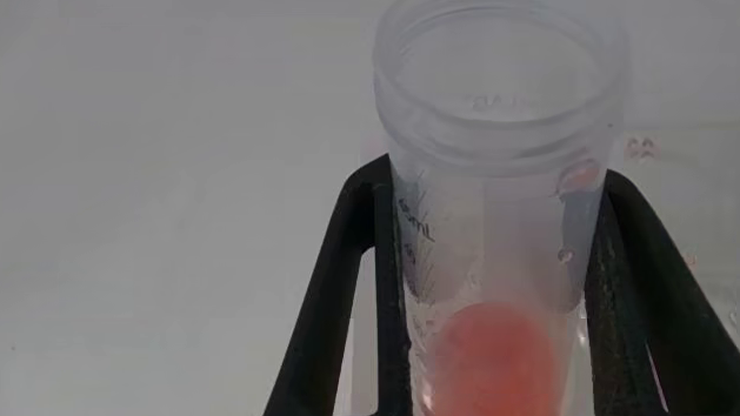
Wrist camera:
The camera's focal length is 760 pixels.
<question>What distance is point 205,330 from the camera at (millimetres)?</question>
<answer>240 millimetres</answer>
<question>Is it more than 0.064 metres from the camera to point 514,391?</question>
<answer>yep</answer>
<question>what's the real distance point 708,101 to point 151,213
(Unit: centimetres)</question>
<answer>20.1 centimetres</answer>
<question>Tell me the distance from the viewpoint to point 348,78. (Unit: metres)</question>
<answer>0.292 metres</answer>
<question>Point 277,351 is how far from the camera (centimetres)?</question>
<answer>23.3 centimetres</answer>
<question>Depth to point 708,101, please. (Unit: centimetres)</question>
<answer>26.5 centimetres</answer>
